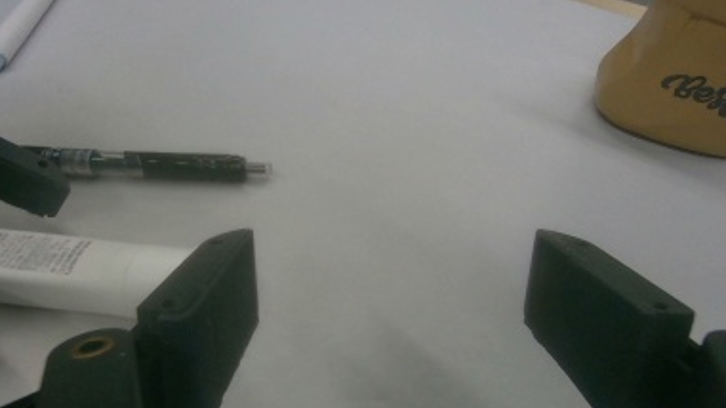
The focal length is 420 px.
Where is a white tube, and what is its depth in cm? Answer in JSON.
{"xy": [42, 269], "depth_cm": 12.5}
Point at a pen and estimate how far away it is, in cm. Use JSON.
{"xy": [82, 163], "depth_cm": 17.6}
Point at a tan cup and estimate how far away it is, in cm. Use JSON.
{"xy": [677, 88], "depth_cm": 18.7}
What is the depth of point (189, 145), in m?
0.199
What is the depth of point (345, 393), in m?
0.127
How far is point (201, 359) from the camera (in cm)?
6.6
